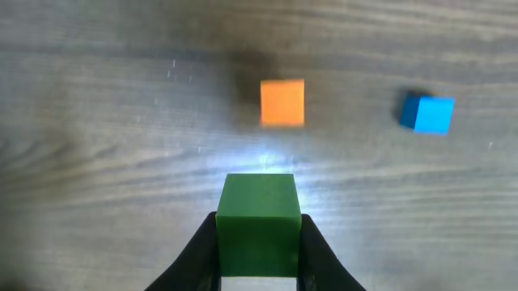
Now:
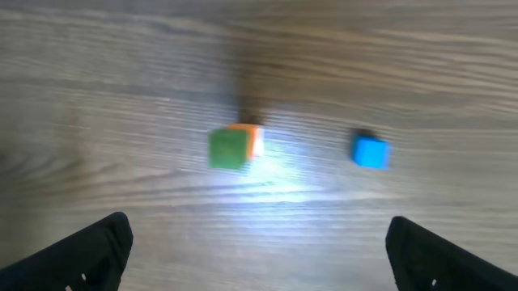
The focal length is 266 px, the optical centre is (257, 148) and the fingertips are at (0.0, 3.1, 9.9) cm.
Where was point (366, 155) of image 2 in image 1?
[424, 118]
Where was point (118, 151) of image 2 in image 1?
[117, 130]
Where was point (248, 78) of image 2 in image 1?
[273, 32]
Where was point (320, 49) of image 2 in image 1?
out of view
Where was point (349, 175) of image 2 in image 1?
[397, 144]
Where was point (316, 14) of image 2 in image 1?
out of view
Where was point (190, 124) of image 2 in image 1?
[204, 92]
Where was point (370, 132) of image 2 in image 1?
[423, 91]
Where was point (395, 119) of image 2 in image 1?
[453, 73]
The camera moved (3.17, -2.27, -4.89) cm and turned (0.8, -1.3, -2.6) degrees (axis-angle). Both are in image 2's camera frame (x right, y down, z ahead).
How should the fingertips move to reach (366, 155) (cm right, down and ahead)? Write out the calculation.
In image 1: (424, 118)
Lens distortion: small
Without the rotation = (424, 118) rotated by (-0.8, 1.3, 2.6) degrees = (433, 129)
Parallax in x = 433 - 366 = 67 px
Pixels from centre = 433 - 257 = 176 px
Depth = (focal length * move right - pixels from centre * move ahead) / parallax = (266 * 3.17 - 176 * (-4.89)) / 67 = (843.22 - (-860.64)) / 67 = 1703.86 / 67 = 25.4 cm
Right of the camera = (x - centre x) * depth / focal length = (366 - 257) * 25.4 / 266 = 10.4 cm
Down from the camera = (y - centre y) * depth / focal length = (155 - 148) * 25.4 / 266 = 0.7 cm
From the fingertips = (right, down, depth) - fingertips = (10.4, 0.7, 25.4) - (0.0, 3.1, 9.9) = (10.4, -2.4, 15.5) cm
Would the fingertips close on that exact spot? no
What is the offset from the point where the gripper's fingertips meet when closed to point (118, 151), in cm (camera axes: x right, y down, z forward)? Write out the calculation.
In image 1: (117, 130)
Lens distortion: small
Without the rotation = (117, 130) rotated by (-0.8, 1.3, 2.6) degrees = (126, 128)
Parallax in y = 128 - 151 = -23 px
Pixels from centre = 128 - 148 = -20 px
Depth = (focal length * move down - pixels from centre * move ahead) / parallax = (266 * (-2.27) - (-20) * (-4.89)) / (-23) = (-603.82 - 97.8) / (-23) = -701.62 / (-23) = 30.5 cm
Right of the camera ≈ -16.1 cm
Down from the camera ≈ 0.4 cm
From the fingertips = (right, down, depth) - fingertips = (-16.1, 0.4, 30.5) - (0.0, 3.1, 9.9) = (-16.1, -2.7, 20.6) cm
Would the fingertips close on that exact spot? no
